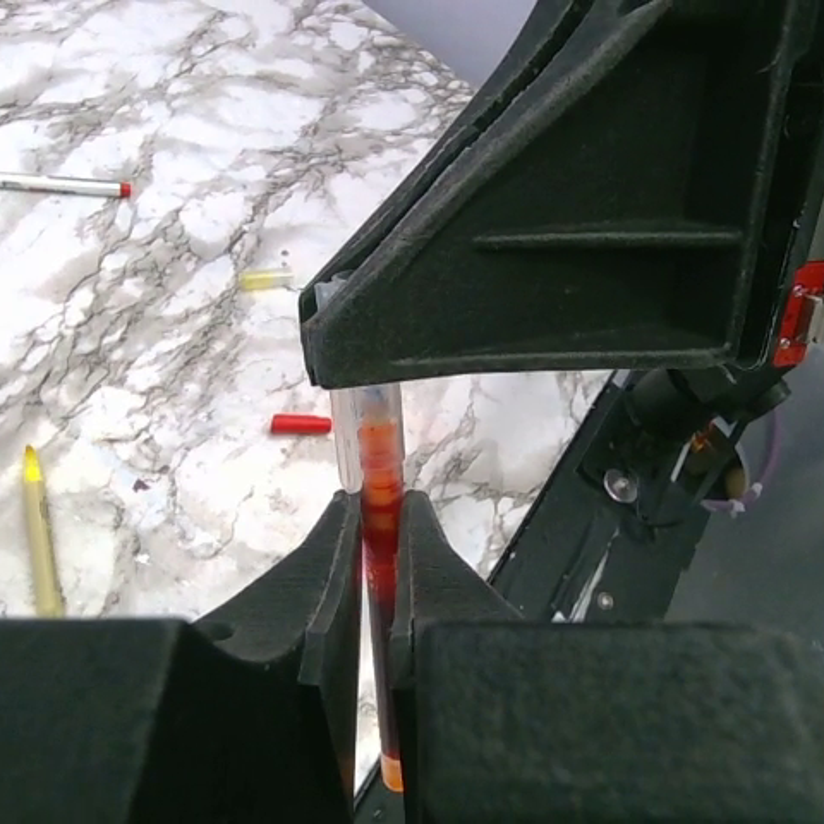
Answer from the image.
Prompt: If they were matching objects, which would take up more pixels in this wrist-camera shot, the stubby yellow cap at (268,277) or the translucent barrel at (373,454)?
Response: the translucent barrel

Prompt: To guard the stubby yellow cap at (268,277) against a sideways collision with the slim yellow pen at (38,541), on which side of the stubby yellow cap at (268,277) should a bumper go, left or right?
Response: left

Prompt: Copying the photo's arrangement of the stubby yellow cap at (268,277) and the slim yellow pen at (38,541) onto a shelf, which side would the slim yellow pen at (38,541) occupy, left or right?
Response: left

Prompt: In the OpenGL convention, where the camera looks down the negative z axis, which object has a z value nearer to zero, the slim yellow pen at (38,541) or the translucent barrel at (373,454)?
Response: the translucent barrel

